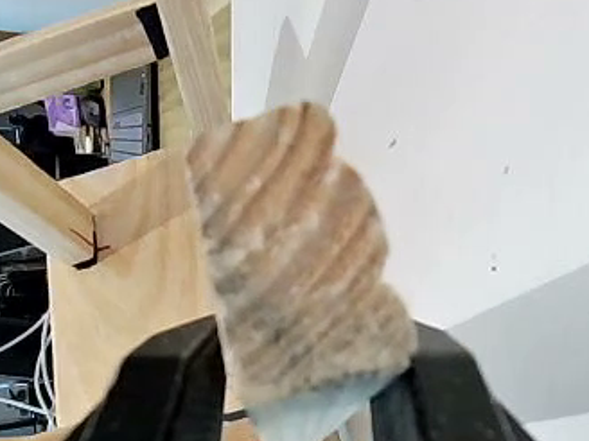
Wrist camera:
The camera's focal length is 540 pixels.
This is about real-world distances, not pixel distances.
- d(the spot at x=167, y=368, the spot at x=288, y=189): 29 mm
- lens-to-spot at x=379, y=332 distance: 70 mm
- farther from viewpoint the spot at x=99, y=18 vs the spot at x=167, y=368: The spot at x=99, y=18
- sensor-to-spot at x=288, y=189 distance: 73 mm
- dist the spot at x=293, y=162 to the spot at x=207, y=345: 29 mm
- sensor-to-spot at x=496, y=268 distance: 152 mm
- range to the spot at x=293, y=162: 74 mm
- the spot at x=207, y=345 distance from viewpoint: 78 mm
